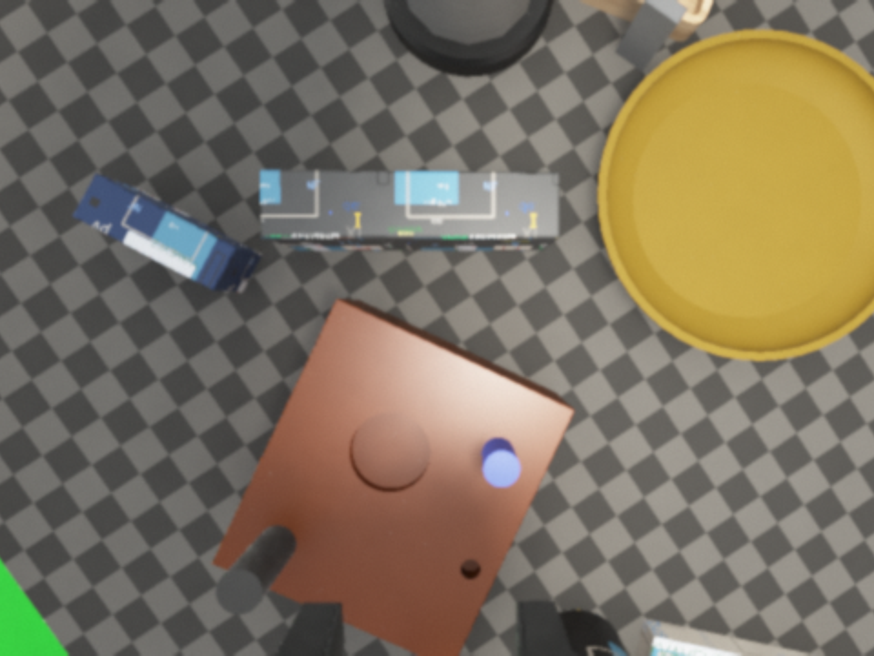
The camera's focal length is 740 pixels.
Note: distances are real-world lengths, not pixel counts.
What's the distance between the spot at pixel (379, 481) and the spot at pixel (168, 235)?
0.150 m
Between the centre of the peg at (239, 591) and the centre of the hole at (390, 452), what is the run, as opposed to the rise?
0.064 m
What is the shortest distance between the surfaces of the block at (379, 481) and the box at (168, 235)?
0.056 m
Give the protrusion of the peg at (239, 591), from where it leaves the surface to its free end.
0.055 m
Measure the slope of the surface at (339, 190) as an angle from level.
0°
